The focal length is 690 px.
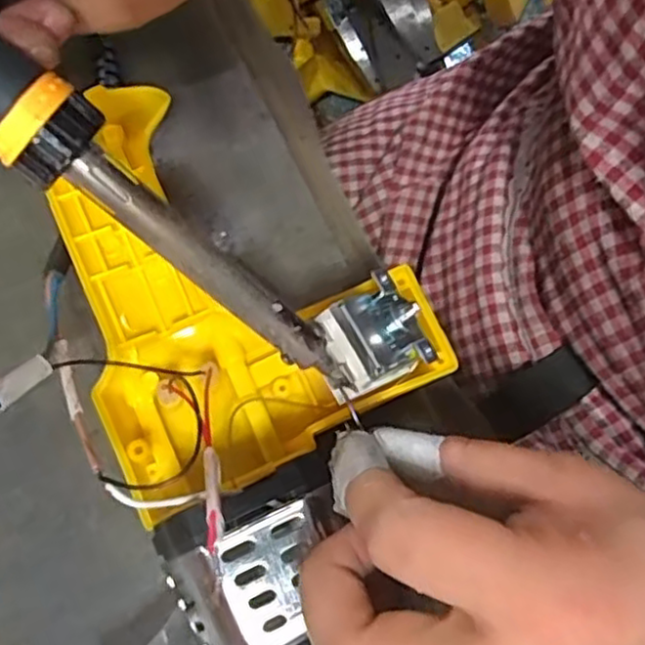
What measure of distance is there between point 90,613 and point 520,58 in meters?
0.381

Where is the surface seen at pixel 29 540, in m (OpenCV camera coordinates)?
(-0.101, 0.075, 0.237)

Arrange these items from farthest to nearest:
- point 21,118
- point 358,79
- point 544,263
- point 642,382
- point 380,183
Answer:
point 358,79, point 380,183, point 544,263, point 642,382, point 21,118

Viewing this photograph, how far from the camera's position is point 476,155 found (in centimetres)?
37.8

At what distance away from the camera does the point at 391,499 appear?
0.546ft

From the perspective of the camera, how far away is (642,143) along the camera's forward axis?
24.3 centimetres

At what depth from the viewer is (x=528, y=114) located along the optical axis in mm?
366

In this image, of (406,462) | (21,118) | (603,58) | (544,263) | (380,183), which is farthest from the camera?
(380,183)

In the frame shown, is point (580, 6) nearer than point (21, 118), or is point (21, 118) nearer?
point (21, 118)

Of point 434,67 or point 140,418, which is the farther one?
point 434,67

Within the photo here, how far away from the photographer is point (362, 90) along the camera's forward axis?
1.009 metres

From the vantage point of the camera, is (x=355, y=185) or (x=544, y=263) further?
(x=355, y=185)

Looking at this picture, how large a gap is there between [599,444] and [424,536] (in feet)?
0.594

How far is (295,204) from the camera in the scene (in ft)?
0.947

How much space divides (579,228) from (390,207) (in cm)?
14.2

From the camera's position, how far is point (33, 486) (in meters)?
0.243

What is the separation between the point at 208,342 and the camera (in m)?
0.248

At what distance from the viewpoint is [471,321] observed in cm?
35.6

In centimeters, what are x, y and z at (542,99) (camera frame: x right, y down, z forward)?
(11.8, -12.0, 36.8)

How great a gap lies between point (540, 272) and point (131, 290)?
0.184 m

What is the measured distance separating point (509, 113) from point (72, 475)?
291 mm

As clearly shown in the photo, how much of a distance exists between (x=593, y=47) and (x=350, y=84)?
81.1cm

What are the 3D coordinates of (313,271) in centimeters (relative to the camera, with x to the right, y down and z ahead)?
(-0.4, -2.1, 27.8)
